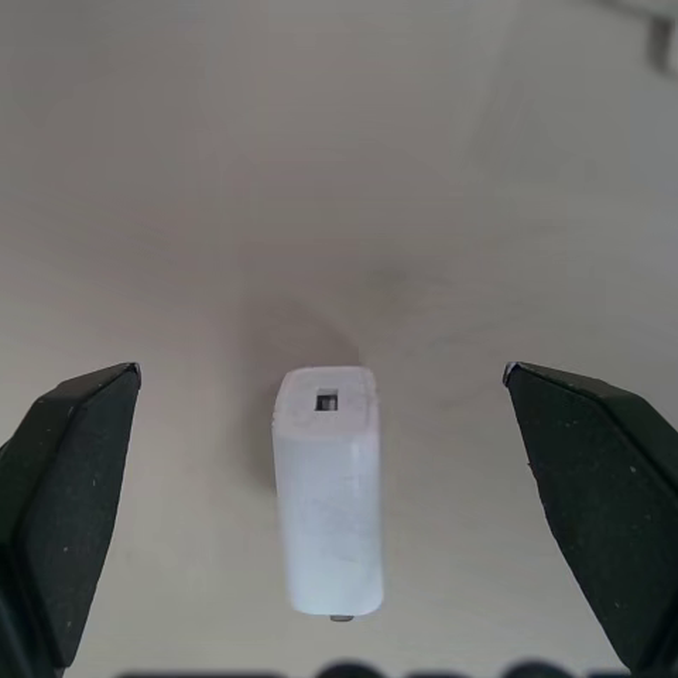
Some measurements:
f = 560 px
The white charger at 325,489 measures 0.024 m across.
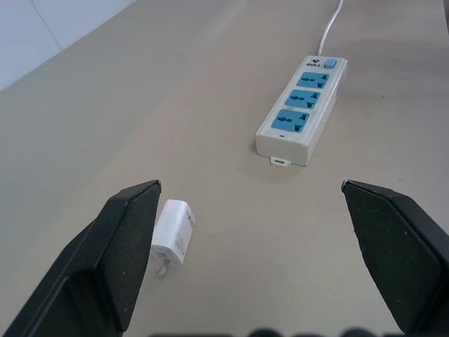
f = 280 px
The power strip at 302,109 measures 0.063 m across.
